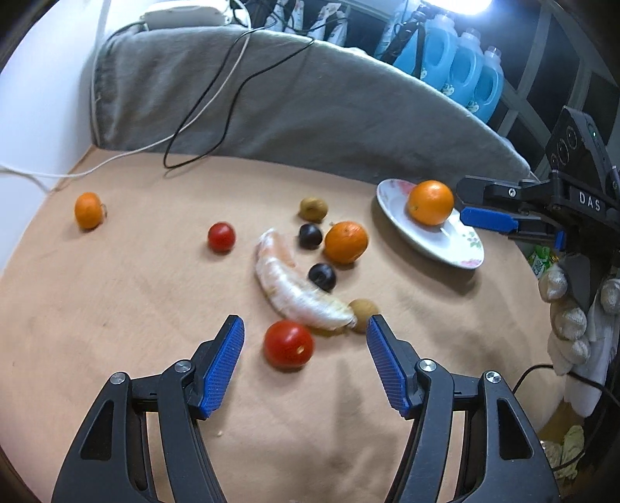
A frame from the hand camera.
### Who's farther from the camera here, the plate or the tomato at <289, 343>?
The plate.

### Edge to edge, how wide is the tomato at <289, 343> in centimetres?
3.0 cm.

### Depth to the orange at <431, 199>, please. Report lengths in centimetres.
28.0 cm.

